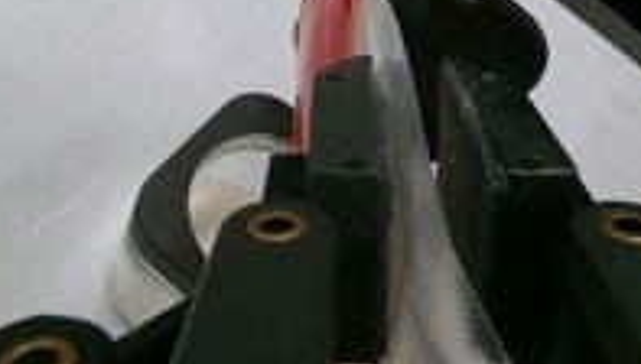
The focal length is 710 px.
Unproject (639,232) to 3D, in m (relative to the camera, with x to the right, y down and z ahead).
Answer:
(0.034, 0.005, 0.075)

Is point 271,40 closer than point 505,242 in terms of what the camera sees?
No

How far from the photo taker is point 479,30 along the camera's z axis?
209 millimetres

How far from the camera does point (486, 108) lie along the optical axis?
3.67 inches

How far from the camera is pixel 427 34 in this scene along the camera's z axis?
0.217 metres

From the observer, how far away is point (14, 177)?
29.2 cm

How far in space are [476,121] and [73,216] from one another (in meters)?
0.238

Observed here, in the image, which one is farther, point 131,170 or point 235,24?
point 235,24

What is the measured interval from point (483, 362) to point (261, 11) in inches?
12.44

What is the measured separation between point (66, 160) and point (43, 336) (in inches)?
9.95

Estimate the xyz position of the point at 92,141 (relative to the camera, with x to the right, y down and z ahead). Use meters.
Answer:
(-0.099, -0.018, 0.310)

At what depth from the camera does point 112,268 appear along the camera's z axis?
0.948ft

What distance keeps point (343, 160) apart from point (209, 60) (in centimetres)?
27.7

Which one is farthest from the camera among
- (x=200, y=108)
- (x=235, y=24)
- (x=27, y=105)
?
(x=235, y=24)

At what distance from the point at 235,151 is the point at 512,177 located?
0.176 meters

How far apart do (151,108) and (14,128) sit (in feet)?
0.192

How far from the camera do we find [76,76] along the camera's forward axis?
0.319 meters

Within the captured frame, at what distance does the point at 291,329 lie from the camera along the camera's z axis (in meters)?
0.063

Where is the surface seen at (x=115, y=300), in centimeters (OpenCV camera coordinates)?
(-8.0, 4.6, 28.3)

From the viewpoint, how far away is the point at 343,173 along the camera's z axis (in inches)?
3.21

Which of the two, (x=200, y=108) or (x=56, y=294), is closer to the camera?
(x=56, y=294)

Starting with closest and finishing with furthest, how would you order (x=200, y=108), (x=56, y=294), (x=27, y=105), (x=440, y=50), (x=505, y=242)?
(x=505, y=242) < (x=440, y=50) < (x=56, y=294) < (x=27, y=105) < (x=200, y=108)

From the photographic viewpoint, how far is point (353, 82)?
0.341 feet
